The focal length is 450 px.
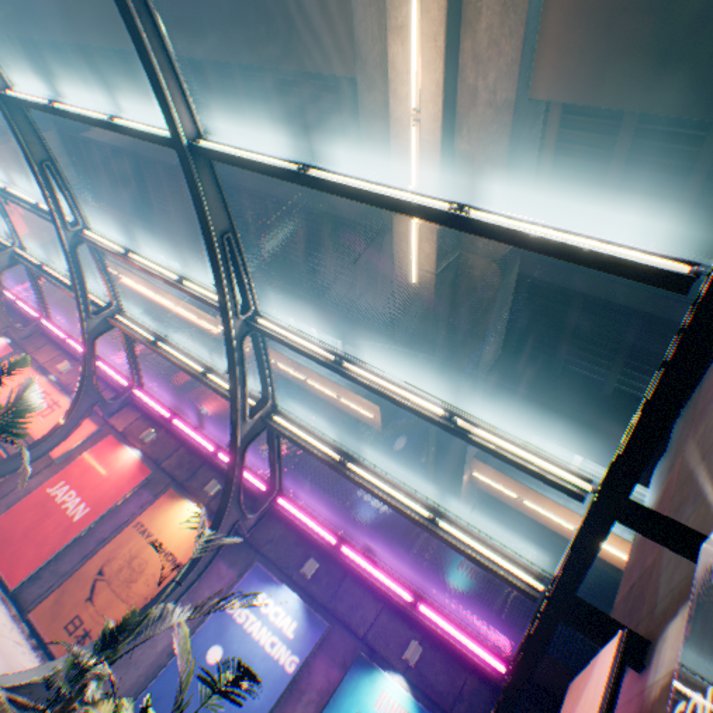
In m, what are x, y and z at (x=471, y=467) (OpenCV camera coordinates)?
(5.30, 4.98, 20.57)

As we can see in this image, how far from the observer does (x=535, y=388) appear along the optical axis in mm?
15420

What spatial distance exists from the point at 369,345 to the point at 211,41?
41.3ft

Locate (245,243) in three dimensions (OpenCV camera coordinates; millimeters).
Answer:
(-5894, -6114, 24131)

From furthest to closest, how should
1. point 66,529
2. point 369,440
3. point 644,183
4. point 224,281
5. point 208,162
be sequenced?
point 369,440 > point 66,529 > point 644,183 > point 224,281 > point 208,162

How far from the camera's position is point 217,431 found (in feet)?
53.5

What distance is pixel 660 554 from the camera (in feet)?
29.0

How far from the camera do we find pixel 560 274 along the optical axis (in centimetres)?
1427

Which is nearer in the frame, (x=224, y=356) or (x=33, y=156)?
(x=33, y=156)

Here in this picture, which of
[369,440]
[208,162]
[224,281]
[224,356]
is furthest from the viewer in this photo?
[224,356]

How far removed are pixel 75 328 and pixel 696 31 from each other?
23.9 m

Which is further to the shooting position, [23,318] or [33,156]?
[23,318]

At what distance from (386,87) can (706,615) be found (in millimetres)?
11833

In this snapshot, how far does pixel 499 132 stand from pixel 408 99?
2.28m

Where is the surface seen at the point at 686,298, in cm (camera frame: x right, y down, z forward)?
(991, -175, 1289)

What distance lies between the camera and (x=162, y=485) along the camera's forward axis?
15.0 metres

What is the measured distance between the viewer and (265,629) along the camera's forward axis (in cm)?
1162

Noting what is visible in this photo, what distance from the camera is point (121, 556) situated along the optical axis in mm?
13292

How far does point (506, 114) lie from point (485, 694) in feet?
42.3

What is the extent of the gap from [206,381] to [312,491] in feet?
15.8

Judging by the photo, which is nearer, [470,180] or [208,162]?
[208,162]

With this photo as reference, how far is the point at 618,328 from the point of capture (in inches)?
545

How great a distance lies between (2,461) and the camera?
14.2m
